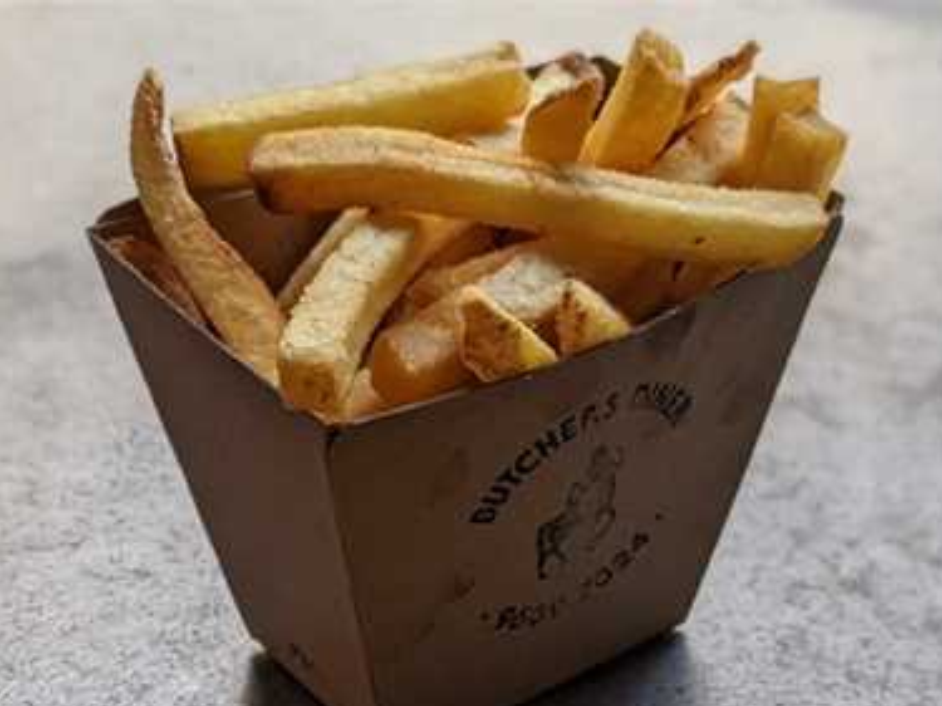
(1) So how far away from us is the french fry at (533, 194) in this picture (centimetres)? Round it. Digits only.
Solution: 62
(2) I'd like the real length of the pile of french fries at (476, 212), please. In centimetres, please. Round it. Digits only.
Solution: 13
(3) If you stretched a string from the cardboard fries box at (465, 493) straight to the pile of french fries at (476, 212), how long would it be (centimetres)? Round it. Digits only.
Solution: 5
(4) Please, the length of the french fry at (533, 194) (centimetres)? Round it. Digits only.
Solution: 10
